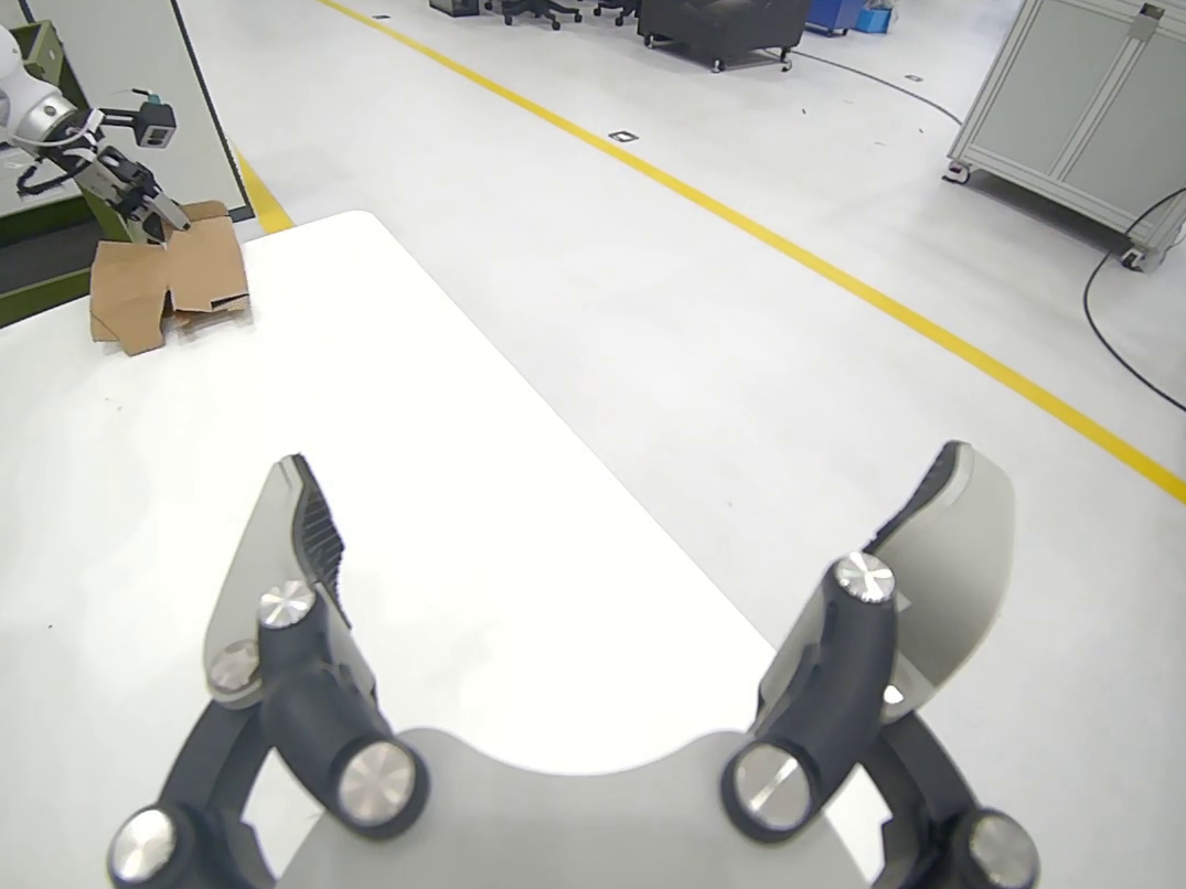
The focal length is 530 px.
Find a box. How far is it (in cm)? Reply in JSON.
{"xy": [192, 276], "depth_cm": 55.2}
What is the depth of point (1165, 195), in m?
2.019
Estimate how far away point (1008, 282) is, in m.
2.006
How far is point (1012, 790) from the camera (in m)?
0.839
